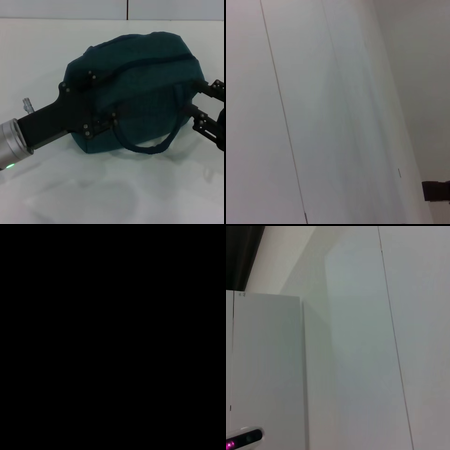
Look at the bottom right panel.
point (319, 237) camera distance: 1.2 metres.
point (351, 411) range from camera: 1.0 metres.
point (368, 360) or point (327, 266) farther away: Point (327, 266).
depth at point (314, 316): 1.3 metres.
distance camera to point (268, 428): 1.2 metres.
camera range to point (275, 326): 1.3 metres.
